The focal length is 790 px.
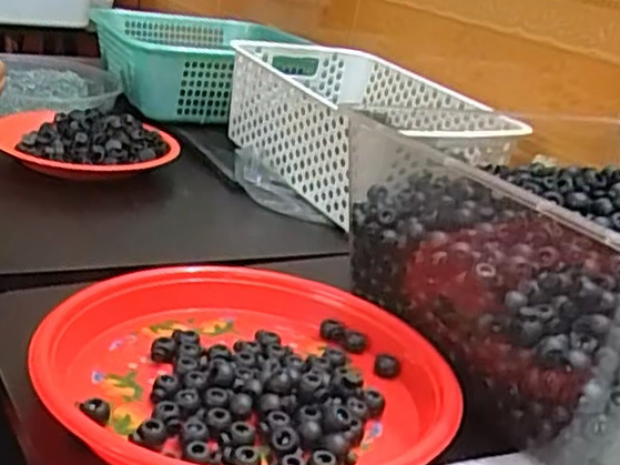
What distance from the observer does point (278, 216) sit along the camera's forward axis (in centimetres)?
78.0

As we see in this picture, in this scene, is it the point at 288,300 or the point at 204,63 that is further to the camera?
the point at 204,63

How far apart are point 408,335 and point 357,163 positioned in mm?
245

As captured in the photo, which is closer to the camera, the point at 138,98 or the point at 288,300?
the point at 288,300

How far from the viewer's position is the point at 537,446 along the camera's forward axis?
448 mm

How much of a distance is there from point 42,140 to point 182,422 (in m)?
0.494

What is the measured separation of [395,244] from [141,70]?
0.502m

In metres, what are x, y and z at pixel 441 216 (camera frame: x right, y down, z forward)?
(0.085, -0.010, 0.522)

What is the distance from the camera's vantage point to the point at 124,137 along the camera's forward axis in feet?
2.643

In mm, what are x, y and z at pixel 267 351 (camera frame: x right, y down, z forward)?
(-26, 73, 492)

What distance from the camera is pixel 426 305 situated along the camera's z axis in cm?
53.0

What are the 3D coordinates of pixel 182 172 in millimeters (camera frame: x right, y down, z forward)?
(-136, -64, 837)

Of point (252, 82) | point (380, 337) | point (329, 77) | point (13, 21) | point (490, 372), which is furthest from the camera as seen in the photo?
point (13, 21)

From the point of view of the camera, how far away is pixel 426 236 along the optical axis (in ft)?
1.703

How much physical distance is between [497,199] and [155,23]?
0.824 meters

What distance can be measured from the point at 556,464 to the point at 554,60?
500mm

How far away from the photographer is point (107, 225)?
0.747m

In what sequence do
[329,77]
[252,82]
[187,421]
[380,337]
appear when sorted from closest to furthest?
[187,421] → [380,337] → [252,82] → [329,77]

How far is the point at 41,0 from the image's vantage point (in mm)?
1431

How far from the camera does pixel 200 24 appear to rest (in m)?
1.205

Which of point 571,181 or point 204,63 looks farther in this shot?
point 204,63

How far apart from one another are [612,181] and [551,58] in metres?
0.312

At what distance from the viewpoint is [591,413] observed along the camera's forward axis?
413 millimetres
